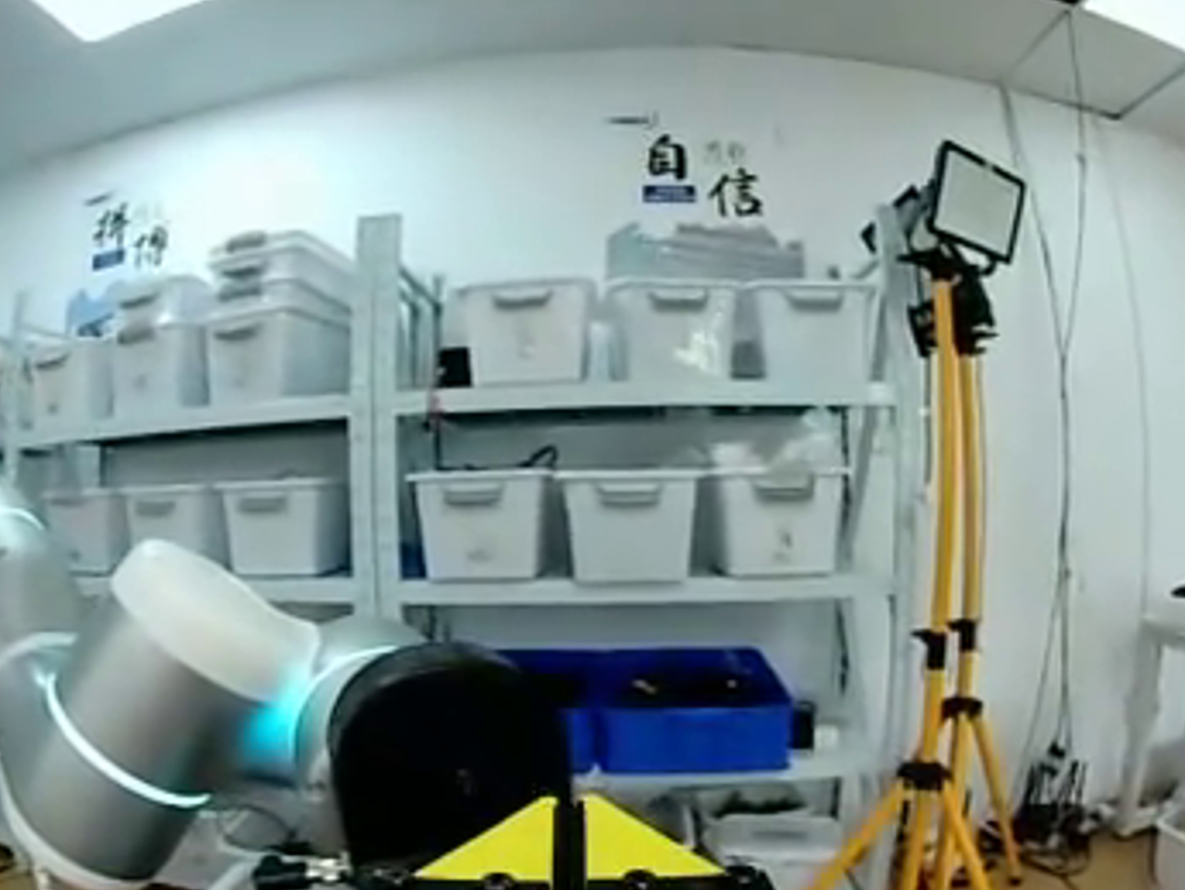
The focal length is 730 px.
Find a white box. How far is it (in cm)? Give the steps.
Pixel: (479, 520)
Edges: (420, 524), (544, 524)
Apparent size = 544 − 420 = 124 px
Actual size ≈ 26.1 cm
Distance from the camera = focal length × actual size ÷ apparent size = 730 × 26.1 ÷ 124 = 153.7 cm
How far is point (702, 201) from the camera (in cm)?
200.4
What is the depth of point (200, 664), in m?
0.273
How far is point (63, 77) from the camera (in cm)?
164.7
